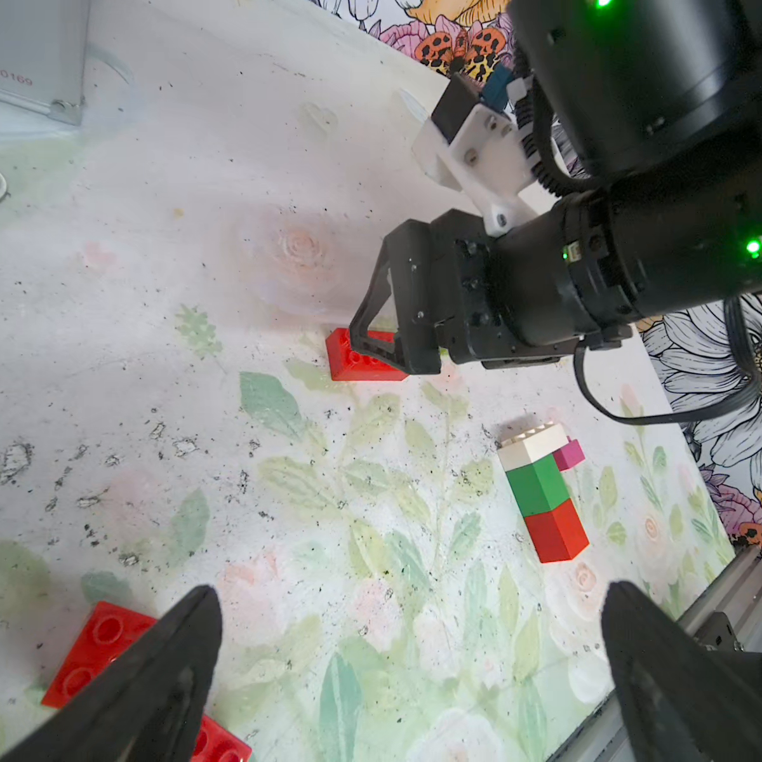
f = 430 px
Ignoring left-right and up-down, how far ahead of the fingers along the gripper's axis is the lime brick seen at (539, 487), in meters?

0.216 meters

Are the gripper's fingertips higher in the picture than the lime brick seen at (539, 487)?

No

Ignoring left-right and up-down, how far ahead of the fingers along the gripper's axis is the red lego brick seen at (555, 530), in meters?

0.196 meters

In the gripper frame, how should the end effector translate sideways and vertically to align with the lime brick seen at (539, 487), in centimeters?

Right by 10.2 centimeters; down by 15.8 centimeters

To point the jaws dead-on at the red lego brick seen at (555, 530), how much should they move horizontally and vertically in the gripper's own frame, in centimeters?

Right by 11.4 centimeters; down by 18.3 centimeters

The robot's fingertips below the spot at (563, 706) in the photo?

No

